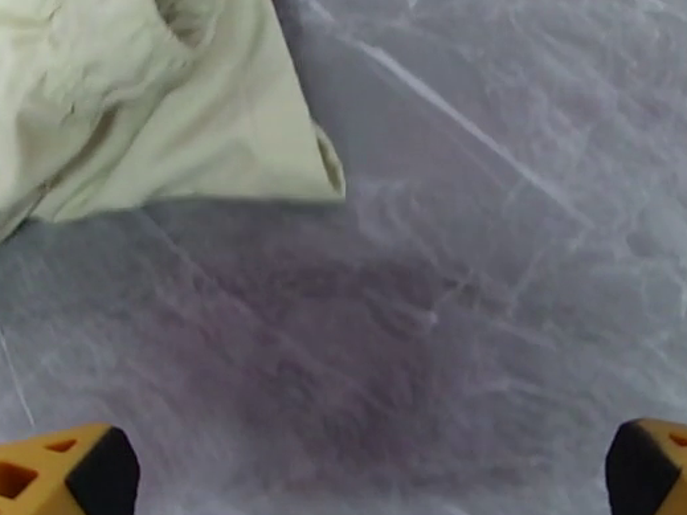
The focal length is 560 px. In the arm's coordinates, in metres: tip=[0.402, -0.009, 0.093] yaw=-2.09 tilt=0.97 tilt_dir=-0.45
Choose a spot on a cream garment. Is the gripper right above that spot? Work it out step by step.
Cream garment: at (73, 53)
Where the gripper would land: (401, 460)
Gap right in the picture ≈ -0.105 m
Gap up in the picture ≈ 0.116 m
Picture right, in the arm's axes = (cos(yaw), sin(yaw)) = (cos(-2.09), sin(-2.09)) = (-0.496, -0.868)
Picture up, in the arm's axes = (-sin(yaw), cos(yaw)) = (0.868, -0.496)
Move = gap right × picture right + gap up × picture up = -0.105 × (-0.496, -0.868) + 0.116 × (0.868, -0.496) = (0.153, 0.034) m
Target = tip + move = (0.402, -0.009) + (0.153, 0.034) = (0.555, 0.025) m
Distance to move = √(0.153² + 0.034²) = 0.157 m
Lined up (within 0.02 m)? 0.157 ≥ 0.02, so no
